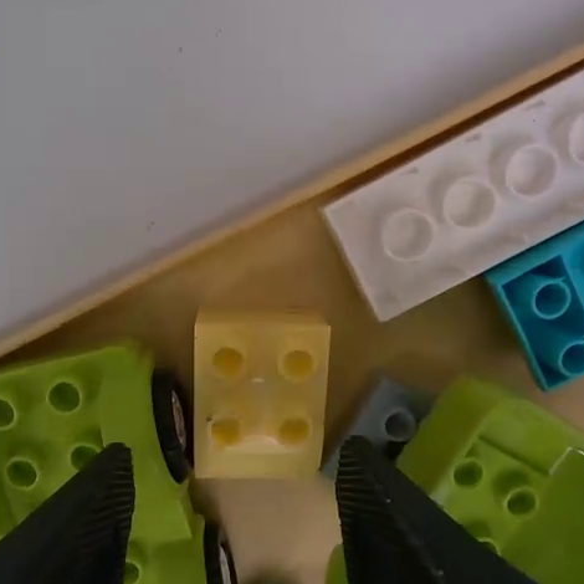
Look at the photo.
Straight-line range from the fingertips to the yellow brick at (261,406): 2.7 cm.
